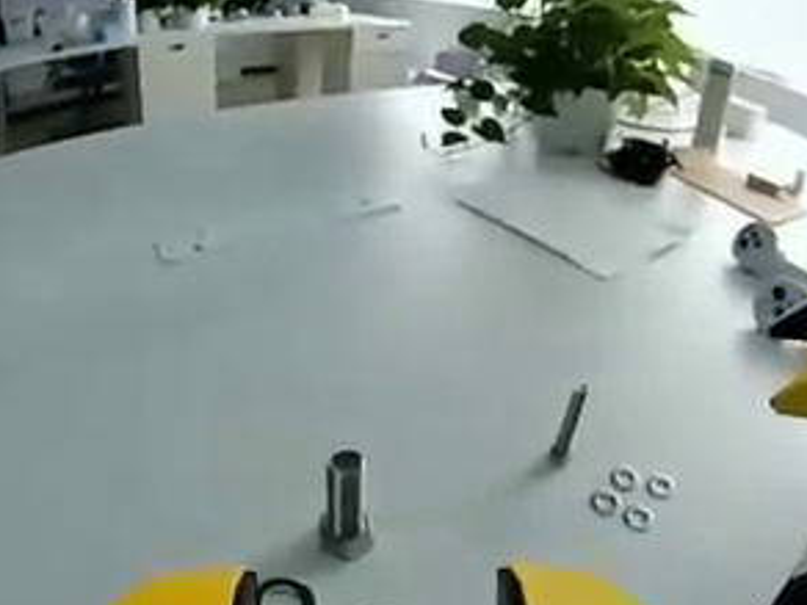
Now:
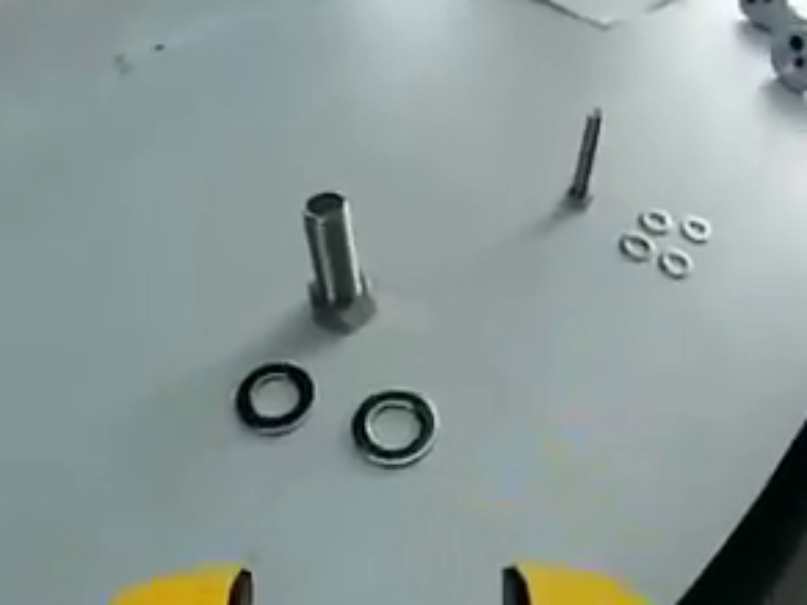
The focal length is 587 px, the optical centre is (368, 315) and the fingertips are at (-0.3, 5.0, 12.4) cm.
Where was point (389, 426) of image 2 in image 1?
out of view
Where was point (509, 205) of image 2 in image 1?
[499, 457]
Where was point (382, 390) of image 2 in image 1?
out of view
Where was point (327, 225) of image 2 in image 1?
[345, 478]
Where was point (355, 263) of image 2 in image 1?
[362, 506]
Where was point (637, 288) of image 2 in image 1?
[602, 538]
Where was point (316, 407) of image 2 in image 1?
out of view
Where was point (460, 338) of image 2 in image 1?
[444, 573]
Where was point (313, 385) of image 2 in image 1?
[315, 601]
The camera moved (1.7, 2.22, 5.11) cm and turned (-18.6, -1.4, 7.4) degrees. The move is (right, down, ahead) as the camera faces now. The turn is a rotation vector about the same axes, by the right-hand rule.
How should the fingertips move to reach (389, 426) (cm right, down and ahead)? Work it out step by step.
Same point in image 1: out of view, so can't triangulate
Depth ≈ 24.9 cm
Right of the camera = (x - centre x) * depth / focal length = (389 - 368) * 24.9 / 587 = 0.9 cm
Down from the camera = (y - centre y) * depth / focal length = (426 - 315) * 24.9 / 587 = 4.7 cm
From the fingertips = (right, down, depth) - fingertips = (0.9, 4.7, 24.9) - (-0.3, 5.0, 12.4) = (1.2, -0.3, 12.5) cm
Between the fingers? no
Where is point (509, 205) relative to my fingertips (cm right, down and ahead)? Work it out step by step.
Same point in image 1: (499, 457)
Lens distortion: too large to triangulate
Depth ≈ 33.0 cm
Right of the camera ≈ 8.2 cm
Down from the camera ≈ -6.4 cm
From the fingertips = (right, down, depth) - fingertips = (8.2, -6.4, 33.0) - (-0.3, 5.0, 12.4) = (8.5, -11.4, 20.6) cm
Between the fingers? no
